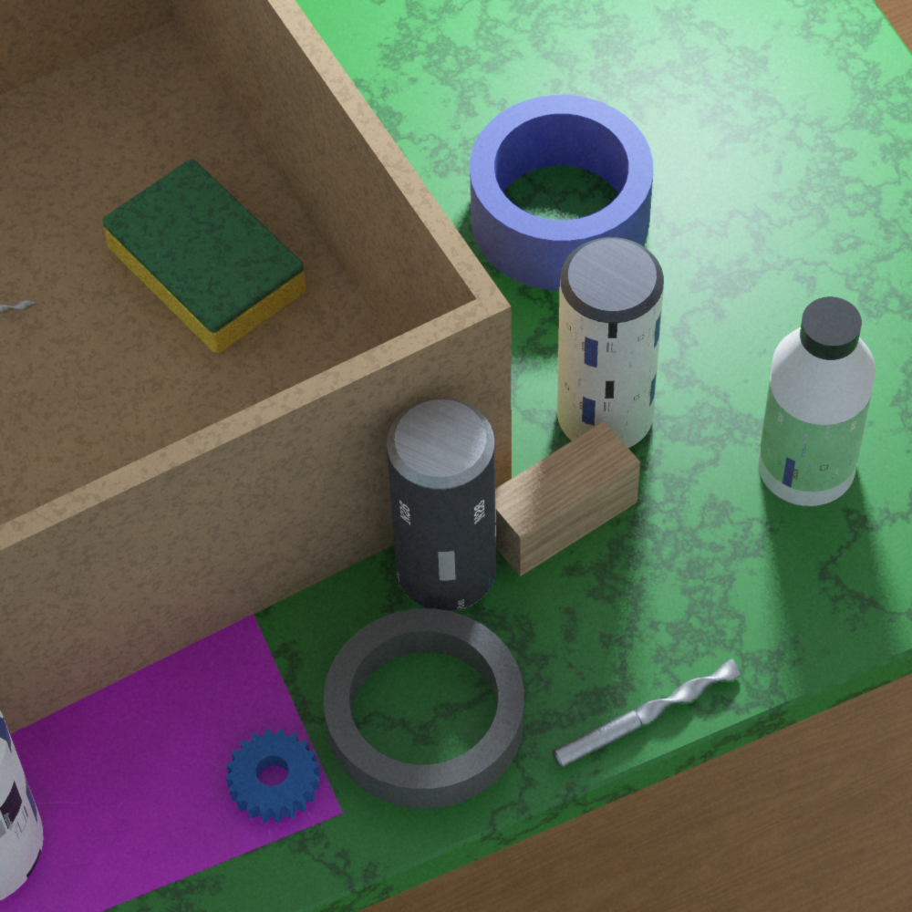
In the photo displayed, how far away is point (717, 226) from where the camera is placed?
1548mm

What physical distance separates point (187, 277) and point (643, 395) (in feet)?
0.879

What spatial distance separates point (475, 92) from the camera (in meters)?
1.603

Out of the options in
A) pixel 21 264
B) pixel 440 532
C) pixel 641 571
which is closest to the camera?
pixel 440 532

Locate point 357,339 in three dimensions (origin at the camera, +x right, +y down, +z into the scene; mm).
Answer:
(-56, -65, 1507)

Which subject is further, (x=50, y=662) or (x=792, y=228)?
(x=792, y=228)

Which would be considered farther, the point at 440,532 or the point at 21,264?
the point at 21,264

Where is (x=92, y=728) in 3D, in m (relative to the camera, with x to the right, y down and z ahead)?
(-0.188, 0.140, 1.386)

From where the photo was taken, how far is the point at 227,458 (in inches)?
50.69

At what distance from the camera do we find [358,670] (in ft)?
4.526

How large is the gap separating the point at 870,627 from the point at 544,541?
6.96 inches

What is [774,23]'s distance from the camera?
1.627m

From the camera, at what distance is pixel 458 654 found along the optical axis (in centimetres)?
139.9

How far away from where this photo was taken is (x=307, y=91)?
143.0 cm

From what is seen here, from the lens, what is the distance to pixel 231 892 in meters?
1.338

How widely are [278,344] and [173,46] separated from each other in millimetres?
230

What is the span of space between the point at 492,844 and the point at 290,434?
0.239 metres

